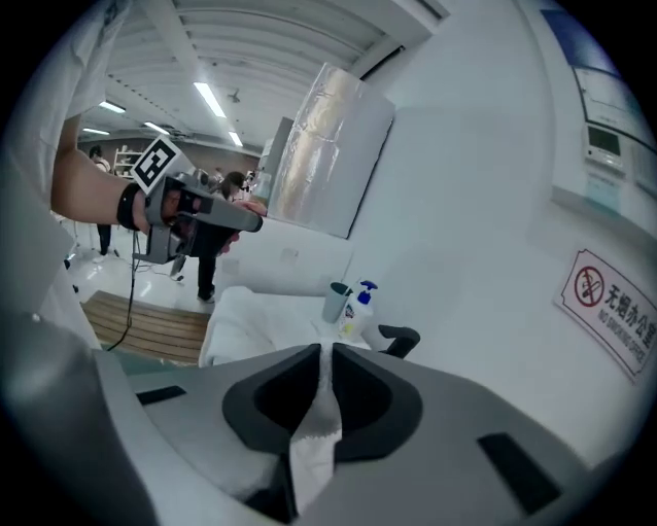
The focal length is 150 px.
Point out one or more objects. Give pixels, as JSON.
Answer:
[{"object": "white towel", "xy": [313, 437]}]

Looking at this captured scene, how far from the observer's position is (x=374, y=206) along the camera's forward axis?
58.4 cm

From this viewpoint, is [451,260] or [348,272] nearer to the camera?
[451,260]

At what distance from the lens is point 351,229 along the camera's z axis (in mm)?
686

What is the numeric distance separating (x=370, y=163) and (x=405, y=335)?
65.6 centimetres

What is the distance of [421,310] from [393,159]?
1.827ft

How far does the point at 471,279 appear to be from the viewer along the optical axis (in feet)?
0.869

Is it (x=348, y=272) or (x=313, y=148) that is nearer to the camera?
(x=313, y=148)

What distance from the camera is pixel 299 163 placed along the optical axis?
0.502 meters

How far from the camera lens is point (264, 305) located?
1.445ft

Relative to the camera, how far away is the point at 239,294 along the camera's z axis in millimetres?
425

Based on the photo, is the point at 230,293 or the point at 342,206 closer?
the point at 230,293

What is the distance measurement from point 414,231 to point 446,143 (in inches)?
11.71

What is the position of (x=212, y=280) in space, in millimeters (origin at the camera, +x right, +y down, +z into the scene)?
(-1292, 191, 1492)

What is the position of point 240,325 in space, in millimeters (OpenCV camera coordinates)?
(-219, 156, 340)

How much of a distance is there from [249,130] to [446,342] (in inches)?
194.91

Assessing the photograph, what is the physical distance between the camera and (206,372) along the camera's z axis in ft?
0.174

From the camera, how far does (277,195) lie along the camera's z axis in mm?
526
